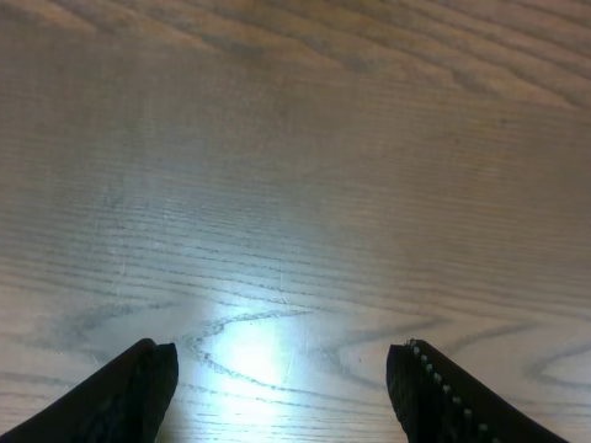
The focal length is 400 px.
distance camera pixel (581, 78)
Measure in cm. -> 30.0 centimetres.
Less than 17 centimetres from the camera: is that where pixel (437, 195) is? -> no
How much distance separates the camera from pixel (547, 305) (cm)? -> I'd estimate 34.7 centimetres.
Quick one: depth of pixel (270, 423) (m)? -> 0.337 metres.
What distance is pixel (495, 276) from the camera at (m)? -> Looks like 0.332 metres.
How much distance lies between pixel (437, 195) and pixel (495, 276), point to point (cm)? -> They're about 9.0 centimetres apart.
